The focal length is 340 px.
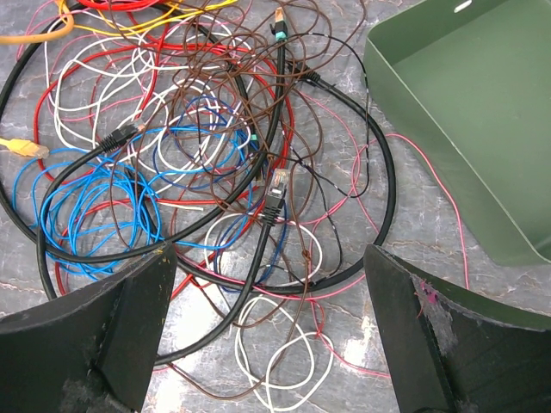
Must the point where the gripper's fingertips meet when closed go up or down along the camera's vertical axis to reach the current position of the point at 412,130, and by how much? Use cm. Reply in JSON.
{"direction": "up", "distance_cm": 8.0}

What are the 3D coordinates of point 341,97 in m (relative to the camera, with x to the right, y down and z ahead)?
(0.060, -0.097, 0.296)

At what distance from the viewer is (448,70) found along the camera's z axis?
0.291 m

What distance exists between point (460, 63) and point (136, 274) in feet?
1.028

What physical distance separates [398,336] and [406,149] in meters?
0.207

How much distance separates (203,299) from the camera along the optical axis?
0.903ft

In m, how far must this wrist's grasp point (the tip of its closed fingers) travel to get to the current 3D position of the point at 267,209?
0.103

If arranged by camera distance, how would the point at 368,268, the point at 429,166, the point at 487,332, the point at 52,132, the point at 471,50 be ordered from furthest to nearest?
the point at 52,132 → the point at 471,50 → the point at 429,166 → the point at 368,268 → the point at 487,332

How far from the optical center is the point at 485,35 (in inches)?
11.57

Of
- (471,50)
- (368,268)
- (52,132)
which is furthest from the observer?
(52,132)

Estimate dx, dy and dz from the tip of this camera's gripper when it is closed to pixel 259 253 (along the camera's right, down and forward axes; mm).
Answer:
(-9, 14, 101)

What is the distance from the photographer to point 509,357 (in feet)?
0.194

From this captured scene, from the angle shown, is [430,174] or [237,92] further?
[237,92]

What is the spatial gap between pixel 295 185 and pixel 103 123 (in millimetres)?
199

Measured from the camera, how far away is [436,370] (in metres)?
0.085

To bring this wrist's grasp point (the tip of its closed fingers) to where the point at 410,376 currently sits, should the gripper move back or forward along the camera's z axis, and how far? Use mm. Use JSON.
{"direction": "back", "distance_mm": 47}

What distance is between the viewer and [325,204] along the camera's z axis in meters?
0.273

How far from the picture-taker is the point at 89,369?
0.080m

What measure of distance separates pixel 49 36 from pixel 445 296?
41.8 cm

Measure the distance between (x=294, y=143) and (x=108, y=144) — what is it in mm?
167

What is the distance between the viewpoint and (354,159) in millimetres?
286

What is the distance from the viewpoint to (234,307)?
25.4cm

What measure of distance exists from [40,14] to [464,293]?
48.4cm

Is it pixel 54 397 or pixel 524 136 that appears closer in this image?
pixel 54 397

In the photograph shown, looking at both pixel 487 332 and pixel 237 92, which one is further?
pixel 237 92

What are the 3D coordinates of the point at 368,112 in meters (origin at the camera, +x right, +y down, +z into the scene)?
(0.084, -0.083, 0.295)

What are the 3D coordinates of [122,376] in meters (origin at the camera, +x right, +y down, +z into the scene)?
(-0.044, 0.049, 0.097)
